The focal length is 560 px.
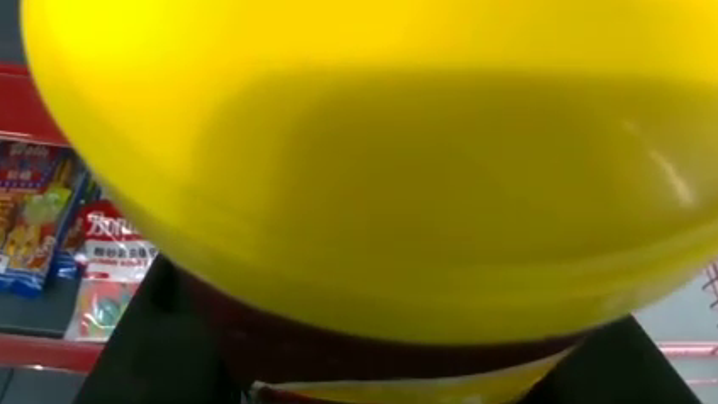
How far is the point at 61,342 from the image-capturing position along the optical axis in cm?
58.8

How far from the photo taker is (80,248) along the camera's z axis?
2.039ft

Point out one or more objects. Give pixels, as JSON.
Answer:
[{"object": "held can", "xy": [430, 82]}]

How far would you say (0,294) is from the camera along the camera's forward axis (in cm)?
59.5

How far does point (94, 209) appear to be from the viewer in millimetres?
637

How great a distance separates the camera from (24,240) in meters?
0.609

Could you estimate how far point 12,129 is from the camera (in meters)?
0.268

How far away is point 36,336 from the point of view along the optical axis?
1.922ft
